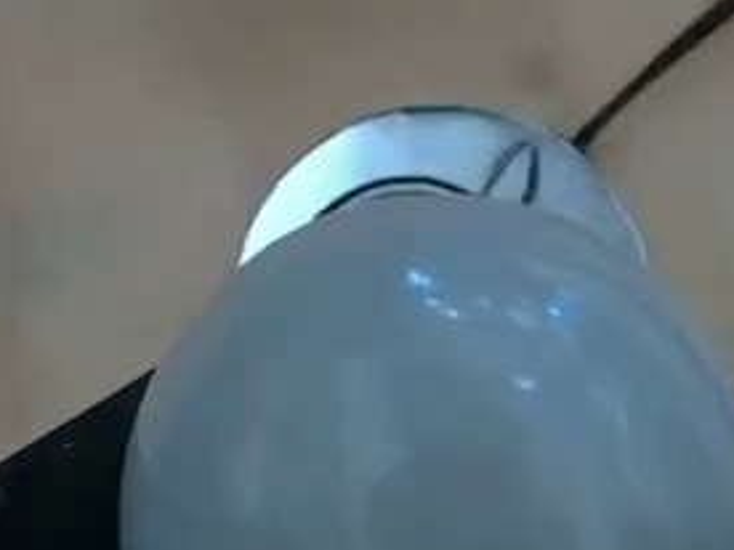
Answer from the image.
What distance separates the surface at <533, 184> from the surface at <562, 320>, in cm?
13.1 cm
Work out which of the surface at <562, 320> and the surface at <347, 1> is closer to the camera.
the surface at <562, 320>
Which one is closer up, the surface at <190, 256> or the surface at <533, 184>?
the surface at <533, 184>
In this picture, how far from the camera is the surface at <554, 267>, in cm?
7.4 cm
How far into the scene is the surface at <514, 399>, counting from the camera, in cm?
6.8 cm
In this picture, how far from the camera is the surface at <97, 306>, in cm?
23.0 cm
